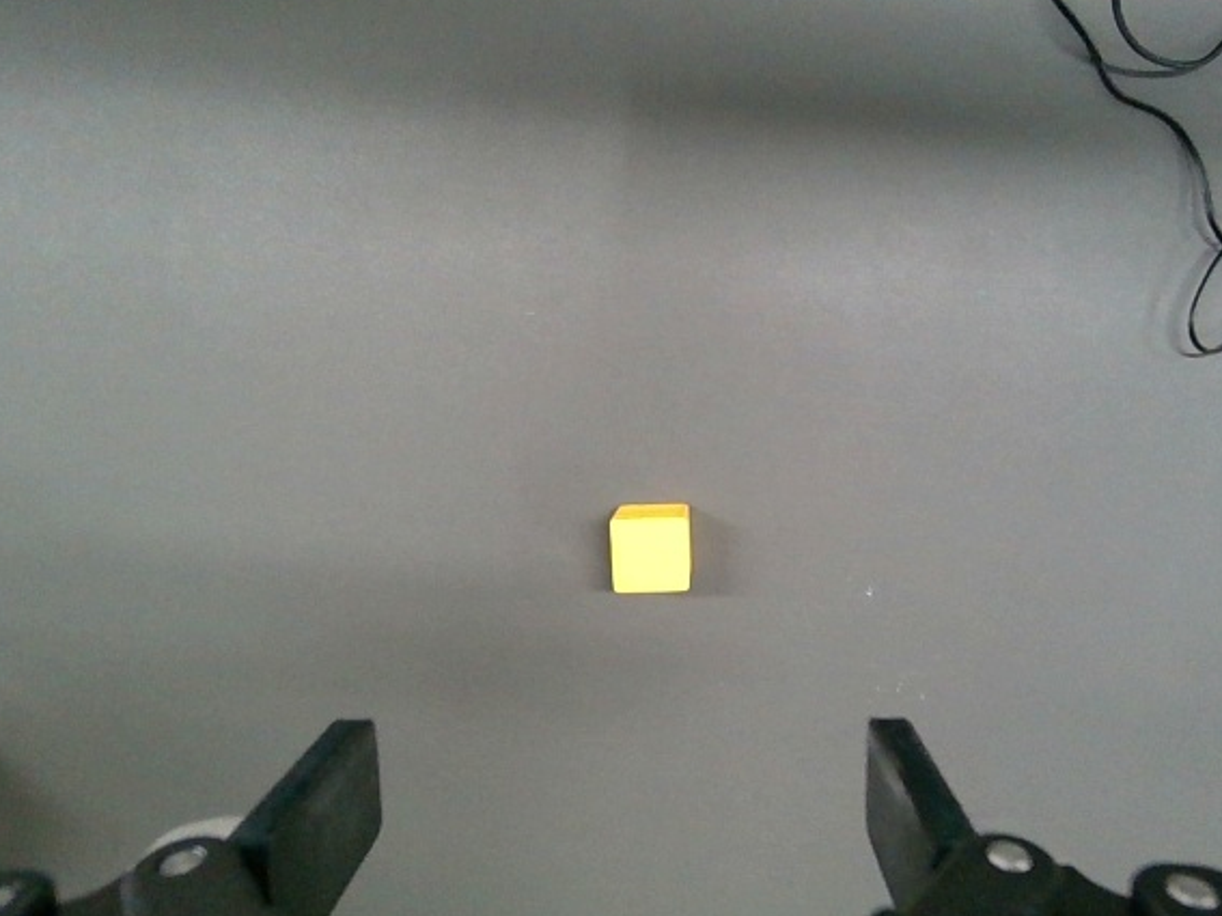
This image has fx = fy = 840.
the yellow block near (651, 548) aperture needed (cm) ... 5.1
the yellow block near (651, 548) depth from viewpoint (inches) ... 21.8
